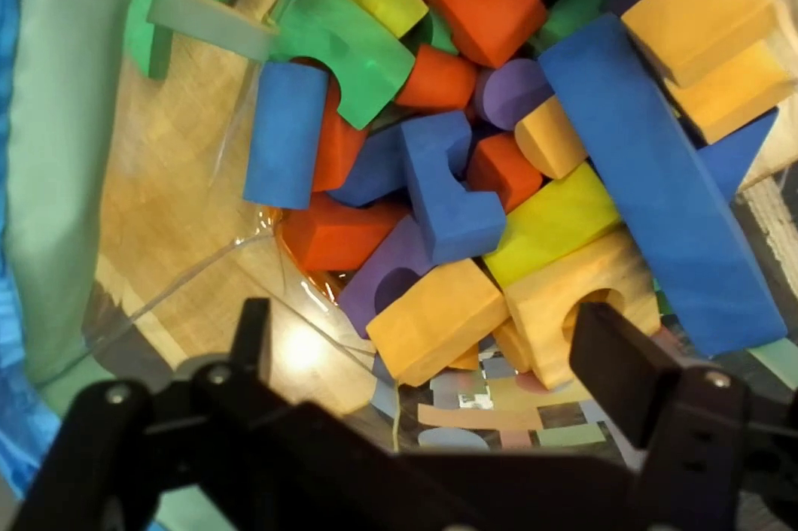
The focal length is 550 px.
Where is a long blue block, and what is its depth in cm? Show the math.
Position in the image: (659, 186)
Opposite edges: (576, 31), (749, 346)
Apparent size = sqrt((749 - 576)^2 + (346 - 31)^2) = 359 px
True size ≈ 16.6 cm
Depth = focal length * true size / apparent size = 550 * 16.6 / 359 = 25.4 cm
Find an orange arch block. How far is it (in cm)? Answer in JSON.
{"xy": [561, 291], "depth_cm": 29.5}
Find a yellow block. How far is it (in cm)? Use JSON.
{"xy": [555, 223], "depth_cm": 29.9}
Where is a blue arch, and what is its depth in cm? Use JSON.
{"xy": [442, 189], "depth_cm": 29.3}
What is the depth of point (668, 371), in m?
0.123
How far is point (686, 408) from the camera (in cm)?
9.7
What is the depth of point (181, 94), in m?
0.382
